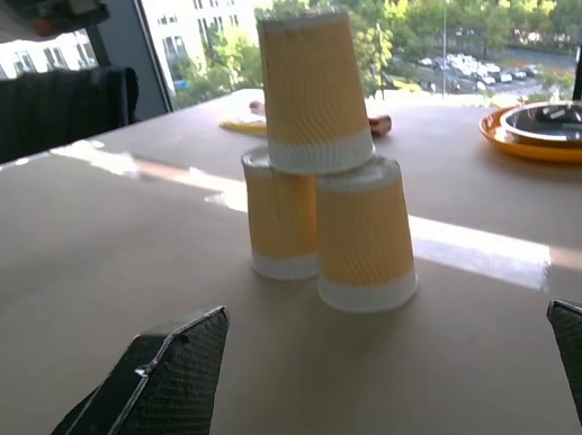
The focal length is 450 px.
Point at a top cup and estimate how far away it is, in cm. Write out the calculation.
Location: (319, 128)
Edges: (265, 99), (360, 87)
Apparent span = √((360 - 265)² + (99 - 87)²) = 96 px
Real span ≈ 5.6 cm
Depth = focal length · real span / apparent span = 450 · 5.6 / 96 = 26.2 cm
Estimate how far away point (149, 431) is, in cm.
6.5
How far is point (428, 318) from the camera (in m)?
0.278
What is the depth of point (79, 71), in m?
1.046
